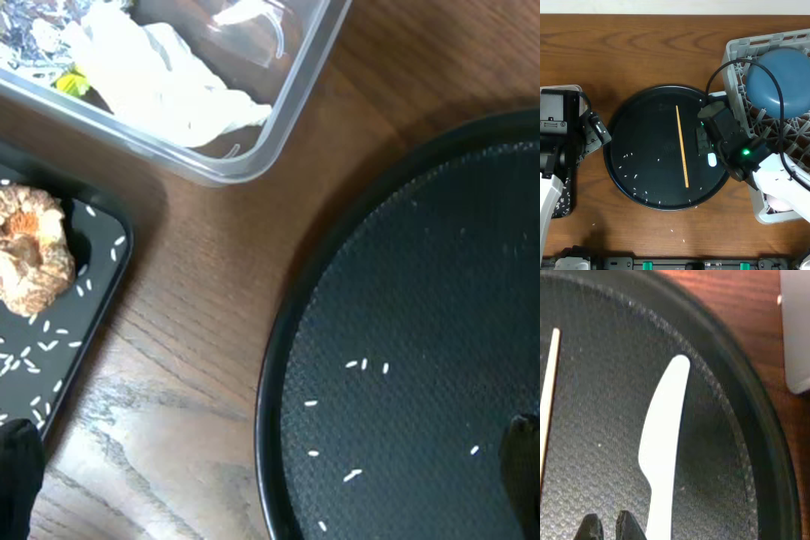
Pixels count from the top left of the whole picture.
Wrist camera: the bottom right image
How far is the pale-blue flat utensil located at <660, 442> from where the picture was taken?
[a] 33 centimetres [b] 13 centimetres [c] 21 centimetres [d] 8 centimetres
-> [c] 21 centimetres
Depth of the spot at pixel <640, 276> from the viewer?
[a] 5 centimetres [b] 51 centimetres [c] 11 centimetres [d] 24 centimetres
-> [d] 24 centimetres
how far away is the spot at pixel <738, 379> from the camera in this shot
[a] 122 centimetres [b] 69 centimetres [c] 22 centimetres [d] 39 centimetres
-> [c] 22 centimetres
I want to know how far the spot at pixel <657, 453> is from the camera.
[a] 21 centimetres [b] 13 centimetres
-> [a] 21 centimetres
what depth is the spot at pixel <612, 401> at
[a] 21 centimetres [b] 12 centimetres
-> [a] 21 centimetres
